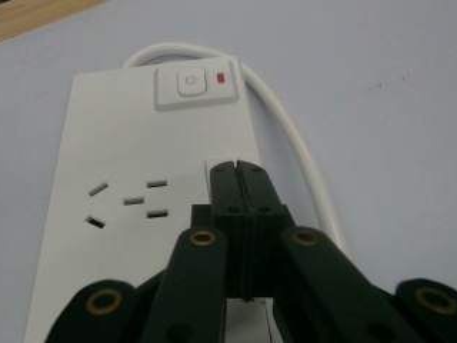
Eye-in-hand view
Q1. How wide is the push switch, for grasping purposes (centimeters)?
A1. 1.3cm or so.

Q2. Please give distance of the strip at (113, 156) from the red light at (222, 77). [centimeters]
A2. About 6.2cm apart.

